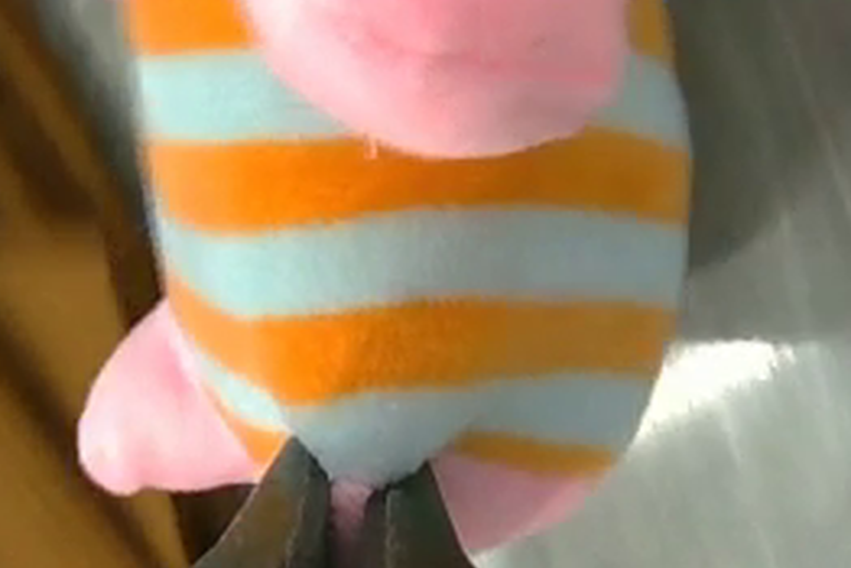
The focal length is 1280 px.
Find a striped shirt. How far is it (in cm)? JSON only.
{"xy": [388, 306], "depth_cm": 12.8}
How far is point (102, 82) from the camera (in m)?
0.270
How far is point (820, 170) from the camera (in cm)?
17.4
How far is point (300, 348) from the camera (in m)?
0.131
